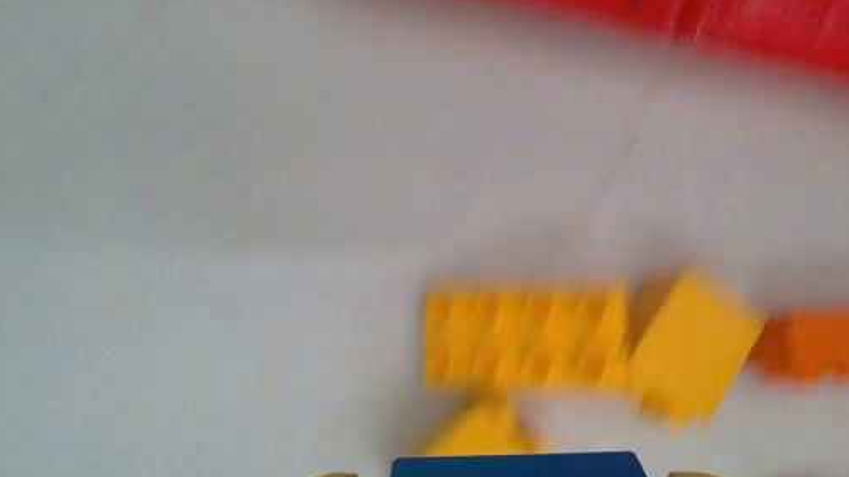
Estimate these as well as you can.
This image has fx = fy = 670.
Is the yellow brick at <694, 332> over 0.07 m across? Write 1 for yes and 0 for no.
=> 0
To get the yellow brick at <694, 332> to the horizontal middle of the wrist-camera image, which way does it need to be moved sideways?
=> left
